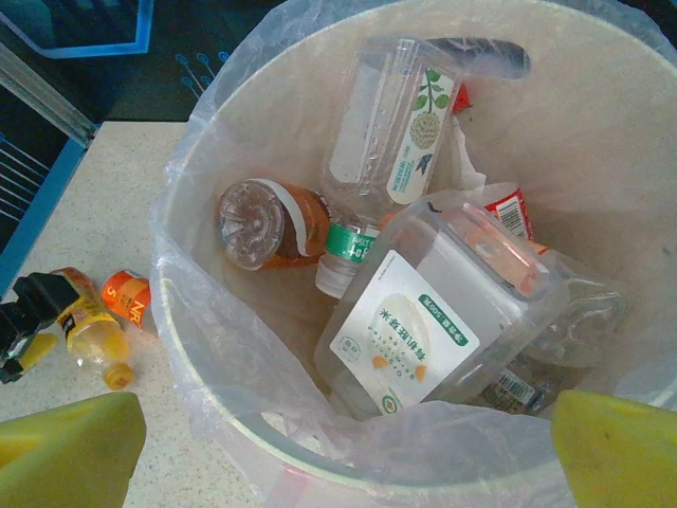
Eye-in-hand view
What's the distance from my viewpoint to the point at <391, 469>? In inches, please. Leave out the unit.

5.9

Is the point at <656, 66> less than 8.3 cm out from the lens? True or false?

False.

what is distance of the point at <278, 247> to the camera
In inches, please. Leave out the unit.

9.8

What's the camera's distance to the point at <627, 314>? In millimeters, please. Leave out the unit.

192

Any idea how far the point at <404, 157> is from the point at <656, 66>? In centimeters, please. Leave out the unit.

12.2

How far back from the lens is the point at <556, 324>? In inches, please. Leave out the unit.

7.6

